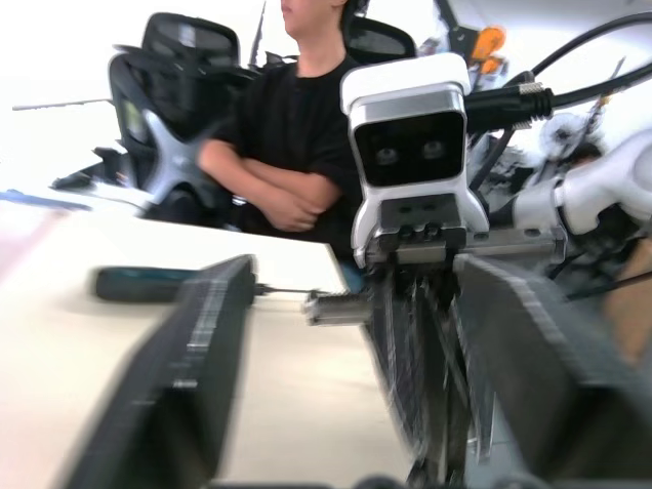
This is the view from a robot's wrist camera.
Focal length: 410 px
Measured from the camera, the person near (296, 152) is 91.6 cm away.
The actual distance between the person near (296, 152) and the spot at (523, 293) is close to 87.8 cm.
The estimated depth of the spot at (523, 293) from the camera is 7.2 cm.
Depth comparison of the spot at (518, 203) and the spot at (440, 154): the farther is the spot at (518, 203).
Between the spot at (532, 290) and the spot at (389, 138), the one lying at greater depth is the spot at (389, 138).
